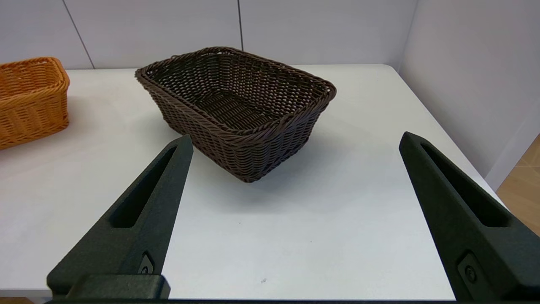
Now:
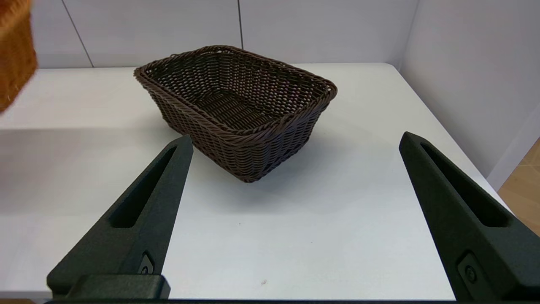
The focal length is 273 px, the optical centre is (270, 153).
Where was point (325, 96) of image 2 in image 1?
[324, 97]
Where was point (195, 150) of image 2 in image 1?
[195, 150]
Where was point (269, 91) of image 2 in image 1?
[269, 92]
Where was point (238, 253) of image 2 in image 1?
[238, 252]
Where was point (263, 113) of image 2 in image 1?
[263, 114]
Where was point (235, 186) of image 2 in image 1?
[235, 186]
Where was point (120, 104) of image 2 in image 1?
[121, 104]
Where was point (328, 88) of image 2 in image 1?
[327, 89]
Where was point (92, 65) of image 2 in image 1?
[93, 66]
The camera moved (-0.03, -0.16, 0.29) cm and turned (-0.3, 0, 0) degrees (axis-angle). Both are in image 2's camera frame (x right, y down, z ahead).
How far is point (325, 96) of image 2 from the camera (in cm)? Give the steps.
Same point in image 1: (324, 97)
Lens distortion: small
Without the rotation = (324, 97) rotated by (0.3, 0, 0) degrees = (324, 96)
Parallax in x = 324 − 325 = -1 px, too small to triangulate
Estimated depth ≈ 37.3 cm
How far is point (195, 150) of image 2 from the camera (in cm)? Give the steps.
Same point in image 1: (195, 150)
Lens distortion: small
Without the rotation = (195, 150) rotated by (0.3, 0, 0) degrees = (195, 149)
Parallax in y = 149 − 150 = -1 px, too small to triangulate
Estimated depth ≈ 44.5 cm
